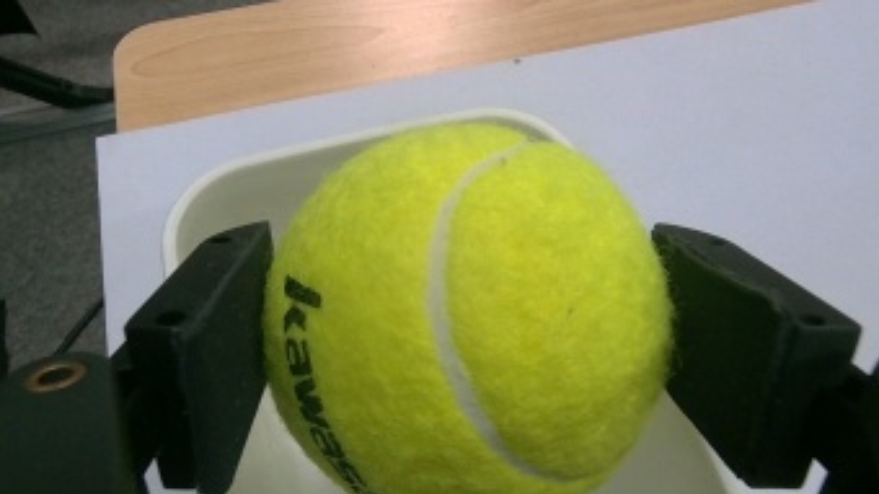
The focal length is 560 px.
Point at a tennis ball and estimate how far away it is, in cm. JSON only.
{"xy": [466, 311], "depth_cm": 7.5}
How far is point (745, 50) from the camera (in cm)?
28.3
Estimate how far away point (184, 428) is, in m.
0.077
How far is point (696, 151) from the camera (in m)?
0.256
